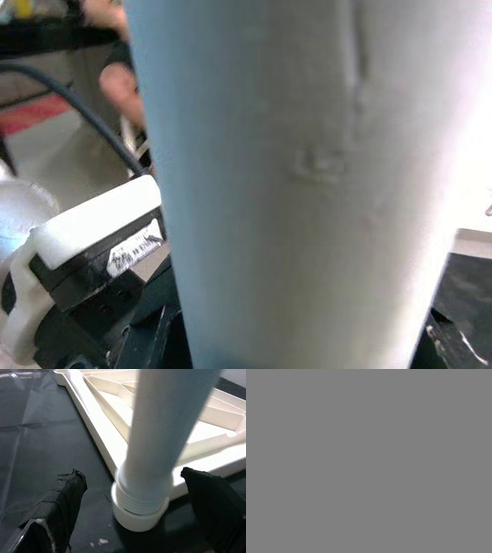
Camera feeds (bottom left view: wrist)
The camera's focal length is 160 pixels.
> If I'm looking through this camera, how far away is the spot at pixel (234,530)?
6.0 cm
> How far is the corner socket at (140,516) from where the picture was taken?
12.0 cm
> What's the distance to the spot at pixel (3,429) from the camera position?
27.6 cm
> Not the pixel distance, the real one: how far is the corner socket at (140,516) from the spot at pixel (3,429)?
29.3 cm
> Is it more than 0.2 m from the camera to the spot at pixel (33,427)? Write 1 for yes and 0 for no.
1
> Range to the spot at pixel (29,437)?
26.1 cm
